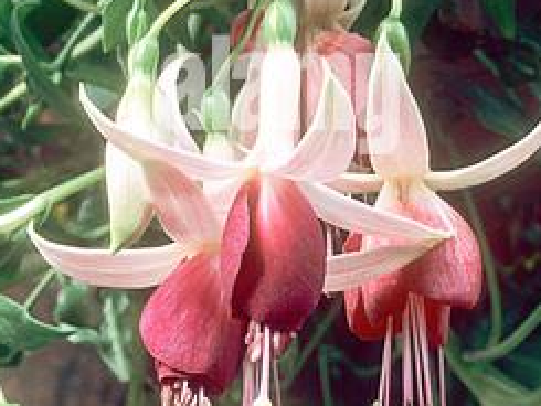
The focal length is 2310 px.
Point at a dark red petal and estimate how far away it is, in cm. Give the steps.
Pixel: (272, 254)
Edges: (268, 177), (277, 329)
Apparent span = sqrt((277 - 268)**2 + (329 - 177)**2) = 152 px
True span ~ 2.1 cm
Distance = focal length * true span / apparent span = 2310 * 2.1 / 152 = 31.9 cm
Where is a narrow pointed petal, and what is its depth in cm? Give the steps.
Pixel: (111, 263)
Edges: (43, 257), (173, 268)
Apparent span = sqrt((173 - 43)**2 + (268 - 257)**2) = 130 px
True span ~ 1.9 cm
Distance = focal length * true span / apparent span = 2310 * 1.9 / 130 = 33.8 cm
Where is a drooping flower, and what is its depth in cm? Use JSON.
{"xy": [431, 272], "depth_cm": 33.7}
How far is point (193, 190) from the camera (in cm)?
32.8
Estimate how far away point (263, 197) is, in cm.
32.6
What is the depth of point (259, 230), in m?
0.32
